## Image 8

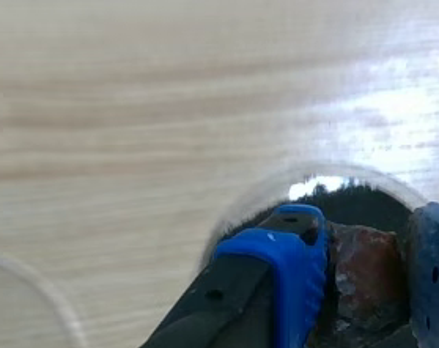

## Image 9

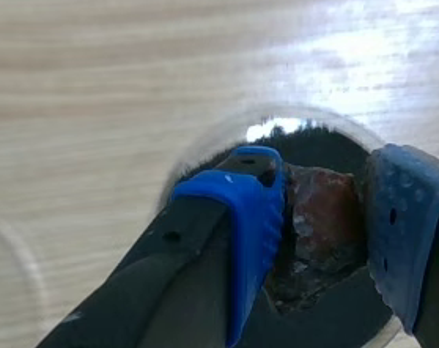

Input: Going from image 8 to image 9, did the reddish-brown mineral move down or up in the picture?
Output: up
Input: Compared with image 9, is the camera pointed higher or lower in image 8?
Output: higher
